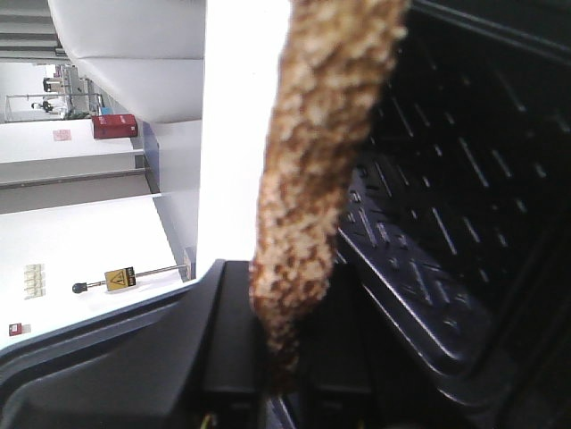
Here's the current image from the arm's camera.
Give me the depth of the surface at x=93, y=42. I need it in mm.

900 mm.

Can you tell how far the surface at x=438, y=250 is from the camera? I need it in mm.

151 mm.

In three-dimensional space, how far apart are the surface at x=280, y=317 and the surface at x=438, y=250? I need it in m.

0.084 m.

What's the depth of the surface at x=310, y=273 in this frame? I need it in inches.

3.2 in.

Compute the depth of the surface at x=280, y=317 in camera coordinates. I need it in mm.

86 mm.

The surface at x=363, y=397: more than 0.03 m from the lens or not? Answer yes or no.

Yes.

